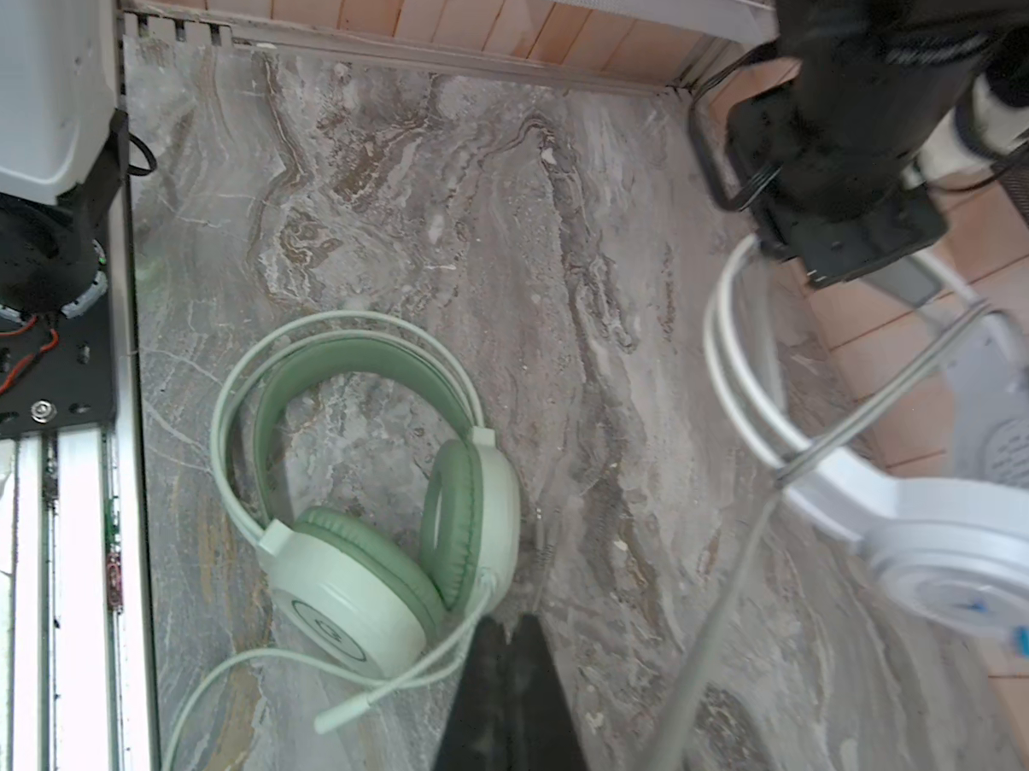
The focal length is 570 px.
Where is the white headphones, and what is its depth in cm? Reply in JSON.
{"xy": [1002, 549], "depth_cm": 24.4}
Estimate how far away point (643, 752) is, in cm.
41.2
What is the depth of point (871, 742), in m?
0.492
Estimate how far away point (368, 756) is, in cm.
34.7
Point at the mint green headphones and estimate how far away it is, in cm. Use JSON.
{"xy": [370, 602], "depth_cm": 29.3}
